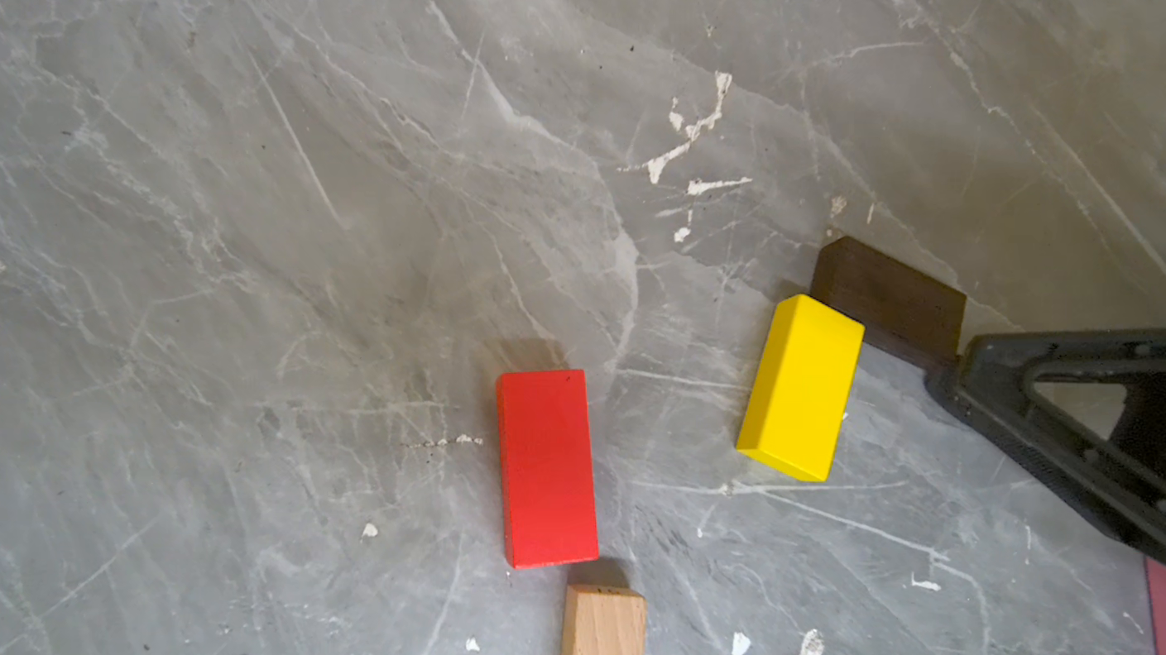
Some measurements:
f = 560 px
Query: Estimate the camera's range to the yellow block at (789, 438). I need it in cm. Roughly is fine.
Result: 20 centimetres
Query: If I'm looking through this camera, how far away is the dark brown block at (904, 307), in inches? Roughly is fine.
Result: 9 inches
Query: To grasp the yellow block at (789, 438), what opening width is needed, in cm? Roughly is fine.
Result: 3 centimetres
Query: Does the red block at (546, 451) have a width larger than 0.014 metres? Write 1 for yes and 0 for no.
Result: 1
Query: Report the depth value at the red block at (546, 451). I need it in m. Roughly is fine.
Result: 0.19 metres
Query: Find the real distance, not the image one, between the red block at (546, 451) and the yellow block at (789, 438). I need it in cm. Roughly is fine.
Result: 9 centimetres
